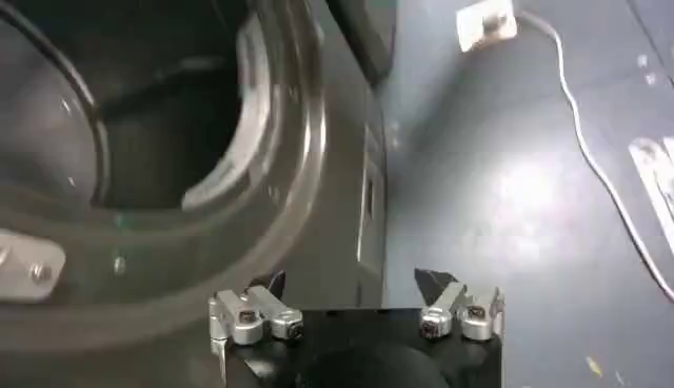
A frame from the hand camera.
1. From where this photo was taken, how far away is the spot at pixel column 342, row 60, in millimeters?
616 mm
